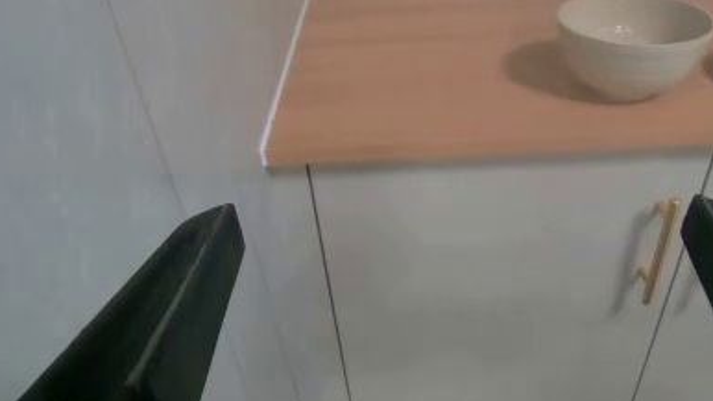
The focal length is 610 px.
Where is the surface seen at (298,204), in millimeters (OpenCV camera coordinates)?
(-53, 4, 579)

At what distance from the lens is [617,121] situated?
528 mm

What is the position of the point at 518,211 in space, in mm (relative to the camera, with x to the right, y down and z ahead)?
(161, 10, 587)

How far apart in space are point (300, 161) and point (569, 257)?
1.014ft

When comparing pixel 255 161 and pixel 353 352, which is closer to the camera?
pixel 255 161

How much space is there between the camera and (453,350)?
0.73 meters

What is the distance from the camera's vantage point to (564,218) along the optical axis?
0.59 m

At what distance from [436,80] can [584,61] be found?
5.84 inches

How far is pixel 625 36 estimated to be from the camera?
606 millimetres

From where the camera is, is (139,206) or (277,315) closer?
(139,206)

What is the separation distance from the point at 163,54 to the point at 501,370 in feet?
1.91

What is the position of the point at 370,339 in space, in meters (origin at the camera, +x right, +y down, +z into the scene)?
(0.017, 0.165, 0.713)

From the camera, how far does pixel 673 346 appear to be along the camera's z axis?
714 millimetres

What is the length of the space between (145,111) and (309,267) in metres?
0.33

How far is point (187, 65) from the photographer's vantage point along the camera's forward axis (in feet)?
1.26

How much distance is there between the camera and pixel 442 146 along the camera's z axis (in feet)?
1.71

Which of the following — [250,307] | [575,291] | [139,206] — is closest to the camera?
[139,206]

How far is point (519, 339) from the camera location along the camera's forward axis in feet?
2.35

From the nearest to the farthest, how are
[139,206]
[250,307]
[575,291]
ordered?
[139,206] → [250,307] → [575,291]

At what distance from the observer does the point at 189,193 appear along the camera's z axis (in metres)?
0.38

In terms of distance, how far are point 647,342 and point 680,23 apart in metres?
0.38

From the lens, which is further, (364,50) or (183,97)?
(364,50)

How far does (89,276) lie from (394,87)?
15.94 inches
